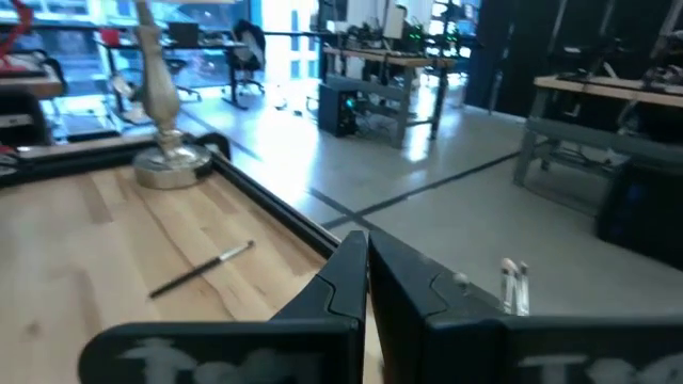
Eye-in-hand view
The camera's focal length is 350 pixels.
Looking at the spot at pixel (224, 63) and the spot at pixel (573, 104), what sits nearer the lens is the spot at pixel (573, 104).
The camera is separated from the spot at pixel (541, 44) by 3.95 m.
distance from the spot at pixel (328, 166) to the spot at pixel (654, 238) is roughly 2.14 m
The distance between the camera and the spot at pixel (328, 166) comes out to 2.88 m.
